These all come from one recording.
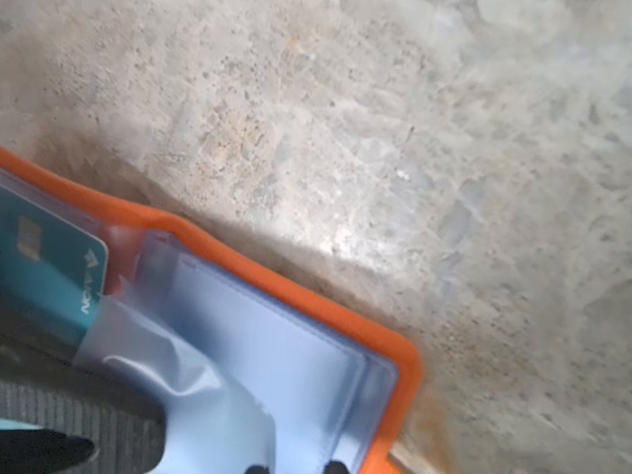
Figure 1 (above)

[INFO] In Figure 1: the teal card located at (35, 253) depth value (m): 0.12
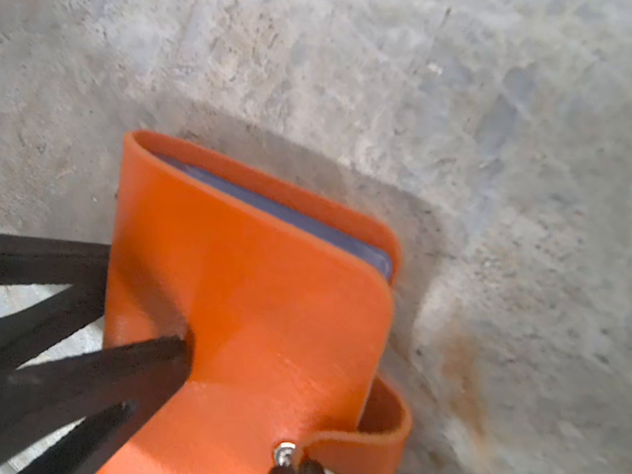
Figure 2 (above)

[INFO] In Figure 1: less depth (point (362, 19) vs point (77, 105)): point (362, 19)
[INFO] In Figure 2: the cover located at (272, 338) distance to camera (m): 0.10
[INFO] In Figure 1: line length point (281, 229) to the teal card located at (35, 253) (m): 0.07
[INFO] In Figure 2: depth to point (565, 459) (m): 0.09
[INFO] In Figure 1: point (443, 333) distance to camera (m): 0.11
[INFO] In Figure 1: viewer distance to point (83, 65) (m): 0.13
